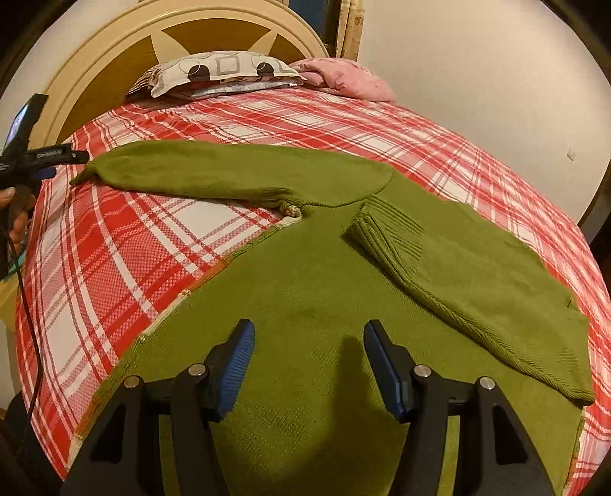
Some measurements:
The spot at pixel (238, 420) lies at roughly 9 cm from the camera.
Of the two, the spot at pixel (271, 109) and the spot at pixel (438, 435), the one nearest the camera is the spot at pixel (438, 435).
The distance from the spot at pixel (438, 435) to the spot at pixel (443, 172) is 45 cm.
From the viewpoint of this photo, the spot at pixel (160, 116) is 38 cm away.
